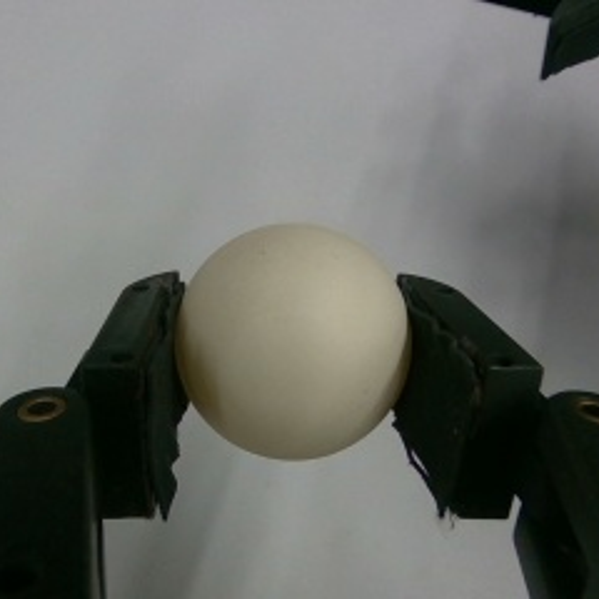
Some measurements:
Side to side, the width of the ball at 293,325 is about 0.035 m.
In this image, the depth of the ball at 293,325 is roughly 0.072 m.
